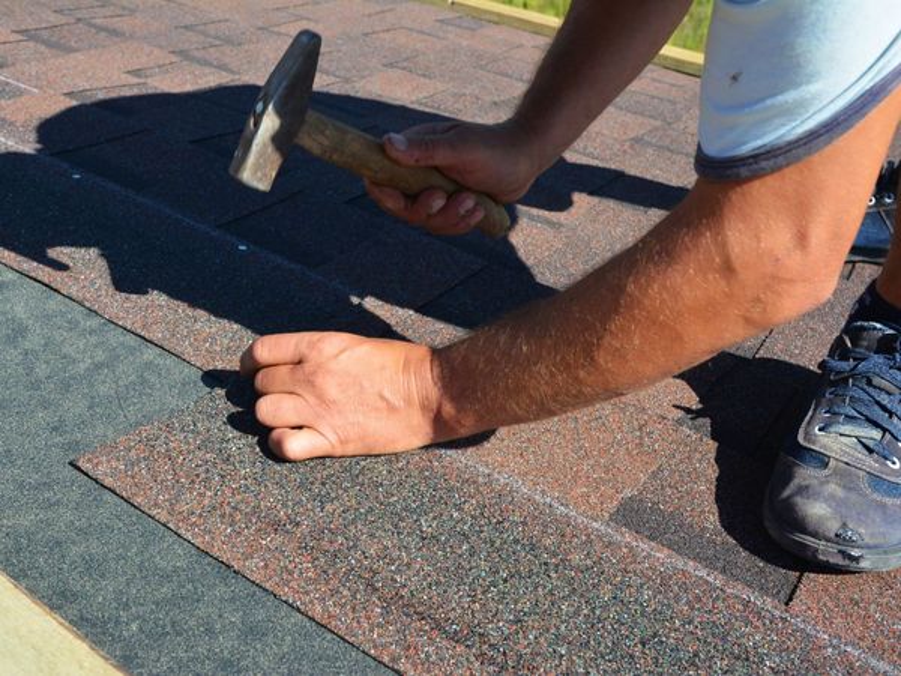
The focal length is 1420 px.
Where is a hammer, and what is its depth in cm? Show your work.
Position in the image: (328, 138)
Opposite edges: (256, 102), (508, 226)
Size in pixels = sqrt((508 - 256)^2 + (226 - 102)^2) = 281 px
True size: about 25.2 cm
Distance = focal length * true size / size in pixels = 1420 * 25.2 / 281 = 127.3 cm
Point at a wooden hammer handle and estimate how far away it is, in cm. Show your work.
Position in the image: (385, 167)
Opposite edges: (302, 126), (509, 224)
Size in pixels = sqrt((509 - 302)^2 + (224 - 126)^2) = 229 px
True size: about 22.1 cm
Distance = focal length * true size / size in pixels = 1420 * 22.1 / 229 = 137.0 cm
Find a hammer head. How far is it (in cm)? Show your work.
Position in the image: (277, 114)
Opposite edges: (248, 185), (313, 32)
Size in pixels = sqrt((313 - 248)^2 + (185 - 32)^2) = 166 px
True size: about 14.7 cm
Distance = focal length * true size / size in pixels = 1420 * 14.7 / 166 = 125.7 cm
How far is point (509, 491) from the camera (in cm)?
129.0
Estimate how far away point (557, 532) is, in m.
1.254
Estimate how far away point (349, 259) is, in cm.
163.7
